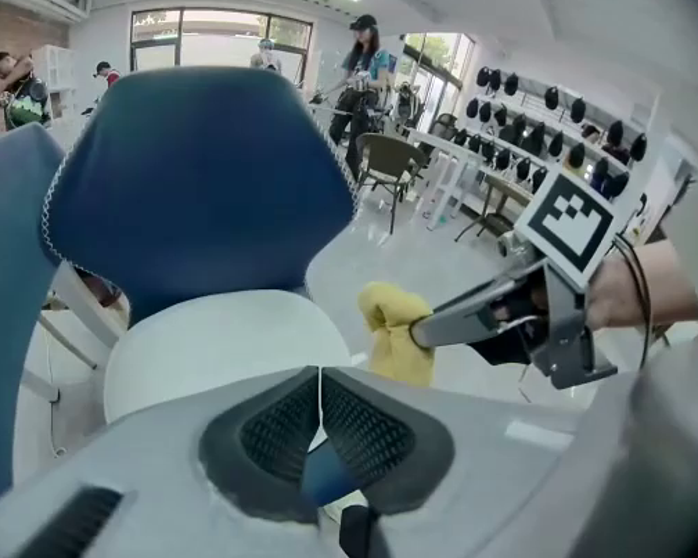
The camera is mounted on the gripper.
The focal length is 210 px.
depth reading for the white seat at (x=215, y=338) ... 30 cm
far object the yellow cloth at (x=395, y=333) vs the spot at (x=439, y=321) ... the yellow cloth at (x=395, y=333)
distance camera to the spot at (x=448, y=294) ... 133 cm
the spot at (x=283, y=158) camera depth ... 26 cm
